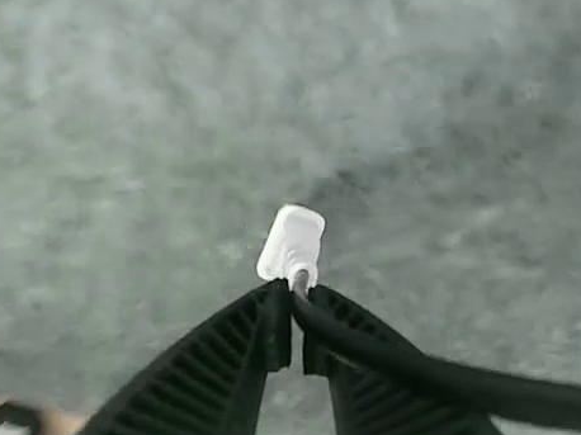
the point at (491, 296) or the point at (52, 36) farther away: the point at (491, 296)
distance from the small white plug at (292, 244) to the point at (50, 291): 9.2 cm
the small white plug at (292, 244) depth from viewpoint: 17.1 cm
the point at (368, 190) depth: 18.9 cm
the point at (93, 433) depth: 8.5 cm
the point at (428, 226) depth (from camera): 19.3 cm
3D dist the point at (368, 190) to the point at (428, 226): 2.5 cm
